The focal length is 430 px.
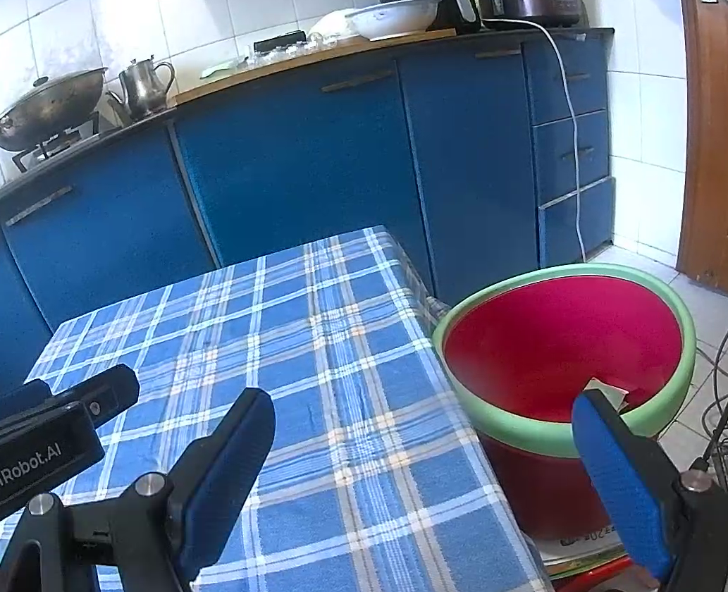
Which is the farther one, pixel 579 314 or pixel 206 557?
pixel 579 314

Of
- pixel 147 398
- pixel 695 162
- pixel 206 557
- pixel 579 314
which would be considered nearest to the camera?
pixel 206 557

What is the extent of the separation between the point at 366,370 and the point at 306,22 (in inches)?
46.90

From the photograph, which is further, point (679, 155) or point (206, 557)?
point (679, 155)

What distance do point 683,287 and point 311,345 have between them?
4.132 feet

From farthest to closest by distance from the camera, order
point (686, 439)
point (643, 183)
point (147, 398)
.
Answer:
point (643, 183), point (686, 439), point (147, 398)

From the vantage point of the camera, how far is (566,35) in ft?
3.06

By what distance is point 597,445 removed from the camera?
8.9 cm

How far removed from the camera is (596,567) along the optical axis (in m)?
0.38

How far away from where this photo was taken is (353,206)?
89.5 centimetres

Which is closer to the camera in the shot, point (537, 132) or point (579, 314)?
point (579, 314)

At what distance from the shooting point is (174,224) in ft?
2.44

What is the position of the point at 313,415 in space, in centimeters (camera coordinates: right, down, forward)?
(-4.1, 9.2, 32.5)

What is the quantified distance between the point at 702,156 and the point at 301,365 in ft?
3.89

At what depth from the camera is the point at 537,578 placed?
0.17 m

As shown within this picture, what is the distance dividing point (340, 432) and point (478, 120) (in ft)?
2.87

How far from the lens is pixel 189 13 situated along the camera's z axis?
970mm

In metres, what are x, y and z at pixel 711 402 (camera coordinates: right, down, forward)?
(0.791, 0.265, 0.742)

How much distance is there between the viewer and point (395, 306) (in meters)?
0.42

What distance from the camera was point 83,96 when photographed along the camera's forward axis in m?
0.73

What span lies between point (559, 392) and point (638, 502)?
484 millimetres

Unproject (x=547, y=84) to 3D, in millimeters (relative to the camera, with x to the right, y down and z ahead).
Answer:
(482, -574, 993)

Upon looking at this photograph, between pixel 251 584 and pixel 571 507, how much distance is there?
1.038ft
